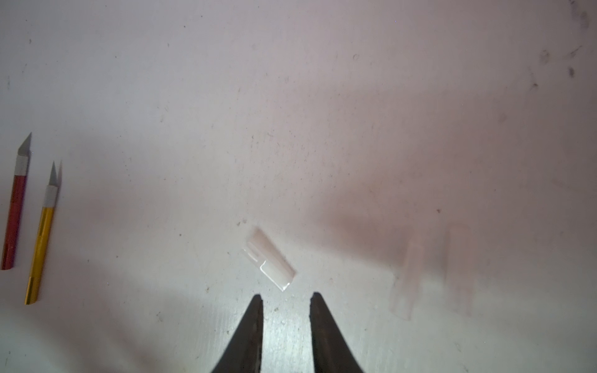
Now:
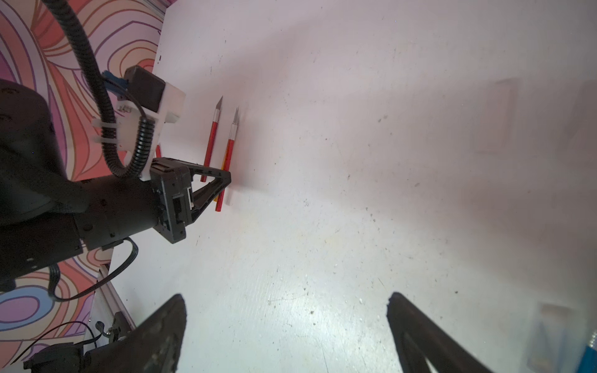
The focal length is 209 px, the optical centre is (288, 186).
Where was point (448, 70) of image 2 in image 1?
[303, 179]
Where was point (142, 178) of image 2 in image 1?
out of view
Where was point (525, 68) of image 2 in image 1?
[365, 198]
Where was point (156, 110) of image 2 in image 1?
moved
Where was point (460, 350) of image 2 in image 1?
on the gripper
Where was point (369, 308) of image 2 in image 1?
out of view
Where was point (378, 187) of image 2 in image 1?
[239, 307]
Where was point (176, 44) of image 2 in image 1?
out of view
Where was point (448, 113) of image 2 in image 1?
[303, 231]
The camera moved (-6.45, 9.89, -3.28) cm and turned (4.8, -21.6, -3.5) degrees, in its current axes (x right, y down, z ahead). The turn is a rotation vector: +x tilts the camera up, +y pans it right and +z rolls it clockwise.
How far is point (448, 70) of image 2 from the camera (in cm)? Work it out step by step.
Match in image 1: (303, 179)
Lens distortion: small, but non-square pixels can throw off triangulation
Depth ≈ 17.0 cm
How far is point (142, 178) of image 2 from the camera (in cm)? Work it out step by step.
Match in image 1: out of view, so can't triangulate
Depth ≈ 20.3 cm
